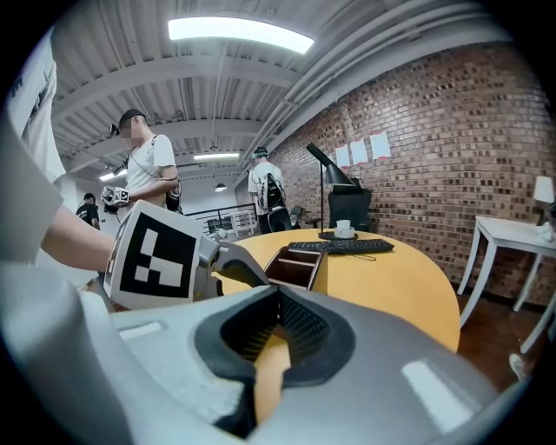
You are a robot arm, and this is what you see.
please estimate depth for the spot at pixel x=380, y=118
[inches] ~41.8 in
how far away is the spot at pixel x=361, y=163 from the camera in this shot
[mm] ~1453 mm
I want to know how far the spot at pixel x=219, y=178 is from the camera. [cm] ~446.2 cm
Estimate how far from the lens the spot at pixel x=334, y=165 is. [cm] ~61.5 cm
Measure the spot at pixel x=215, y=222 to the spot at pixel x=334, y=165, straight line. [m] ~4.639 m
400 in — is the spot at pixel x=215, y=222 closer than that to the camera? yes
